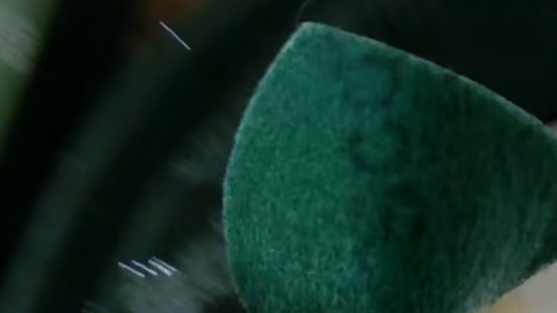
Nearer to camera: the spot at (x=208, y=282), or the spot at (x=301, y=186)?
spot at (x=301, y=186)
How much deeper does the spot at (x=152, y=299) sit in the image than the spot at (x=364, y=249), in cm? Leave out the unit.
5.8
Range to the spot at (x=401, y=263), in cm? Leave out the unit.
6.9
Is the spot at (x=471, y=130) more distant from the camera than 3 cm?
yes
What's the distance from my viewpoint to the spot at (x=431, y=49), in cm? Leave out the unit.
12.5
